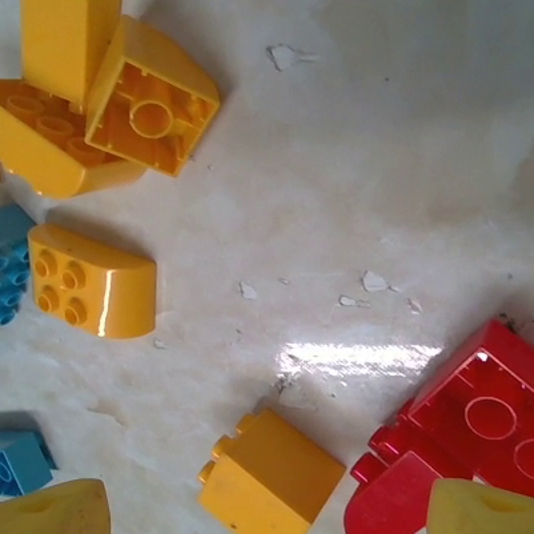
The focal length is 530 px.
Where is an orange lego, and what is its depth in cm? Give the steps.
Position in the image: (269, 480)
Edges: (220, 441), (314, 521)
Apparent span = sqrt((314 - 220)^2 + (521 - 441)^2) = 123 px
Physical span ≈ 4.2 cm
Depth = focal length * physical span / apparent span = 530 * 4.2 / 123 = 18.1 cm
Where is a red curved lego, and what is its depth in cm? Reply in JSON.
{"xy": [500, 417], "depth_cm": 13.7}
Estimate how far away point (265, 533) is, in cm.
18.3
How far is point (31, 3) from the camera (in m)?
0.174
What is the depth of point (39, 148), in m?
0.174
